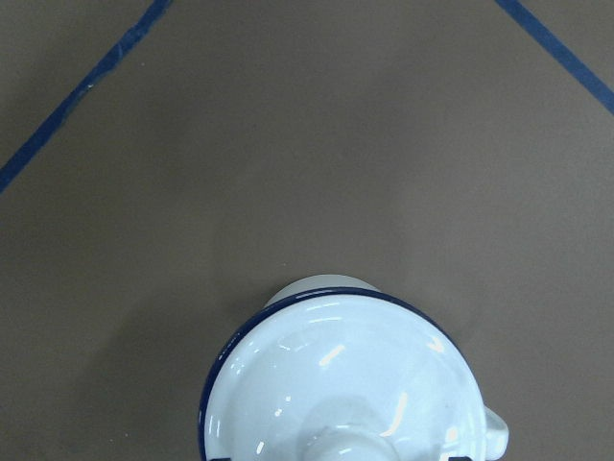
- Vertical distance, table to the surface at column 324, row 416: 0.11 meters
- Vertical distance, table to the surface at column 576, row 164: 0.00 meters
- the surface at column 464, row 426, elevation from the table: 0.10 meters
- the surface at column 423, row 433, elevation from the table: 0.11 meters
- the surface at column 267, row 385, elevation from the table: 0.11 meters
